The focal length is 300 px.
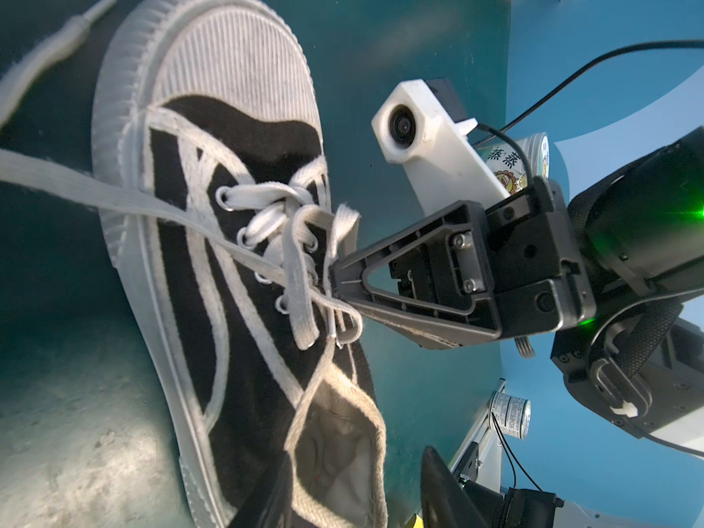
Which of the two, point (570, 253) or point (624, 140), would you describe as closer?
point (570, 253)

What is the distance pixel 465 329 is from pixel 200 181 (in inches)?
4.65

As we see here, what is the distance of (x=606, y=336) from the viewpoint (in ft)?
0.564

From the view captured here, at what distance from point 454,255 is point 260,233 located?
3.50 inches

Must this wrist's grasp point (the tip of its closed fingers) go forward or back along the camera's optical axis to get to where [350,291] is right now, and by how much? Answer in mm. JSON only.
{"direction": "forward", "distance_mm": 29}

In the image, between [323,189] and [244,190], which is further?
[323,189]

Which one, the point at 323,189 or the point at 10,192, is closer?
the point at 10,192

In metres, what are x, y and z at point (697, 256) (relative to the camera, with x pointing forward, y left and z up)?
(0.131, -0.156, 0.003)

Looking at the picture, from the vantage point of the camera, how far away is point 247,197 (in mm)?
115

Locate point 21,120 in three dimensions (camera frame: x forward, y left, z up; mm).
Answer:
(101, 107, 43)

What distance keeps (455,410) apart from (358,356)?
0.363 meters

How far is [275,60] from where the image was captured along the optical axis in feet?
0.418

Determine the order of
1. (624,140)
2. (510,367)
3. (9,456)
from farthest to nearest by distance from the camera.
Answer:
(510,367) → (624,140) → (9,456)

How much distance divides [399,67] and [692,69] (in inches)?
18.88

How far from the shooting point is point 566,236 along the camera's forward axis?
0.419 feet

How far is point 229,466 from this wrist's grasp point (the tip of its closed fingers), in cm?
5.0

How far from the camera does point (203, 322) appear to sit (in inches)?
4.07

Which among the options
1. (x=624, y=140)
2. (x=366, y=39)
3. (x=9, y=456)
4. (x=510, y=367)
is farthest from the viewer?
(x=510, y=367)

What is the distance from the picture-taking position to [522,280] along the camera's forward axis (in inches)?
5.16

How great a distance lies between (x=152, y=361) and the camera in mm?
128

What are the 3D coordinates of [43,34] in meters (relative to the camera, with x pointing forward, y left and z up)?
(0.105, 0.102, 0.071)

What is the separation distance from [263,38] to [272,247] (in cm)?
7.7

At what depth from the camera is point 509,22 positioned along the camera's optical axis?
0.524 m

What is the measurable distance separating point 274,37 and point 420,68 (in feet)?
0.716

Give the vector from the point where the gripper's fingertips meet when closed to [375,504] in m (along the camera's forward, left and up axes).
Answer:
(0.043, -0.011, -0.049)

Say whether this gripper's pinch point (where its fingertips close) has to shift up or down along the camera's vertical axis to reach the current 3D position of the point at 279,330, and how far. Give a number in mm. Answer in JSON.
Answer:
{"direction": "up", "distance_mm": 34}

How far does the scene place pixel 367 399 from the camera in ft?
0.444
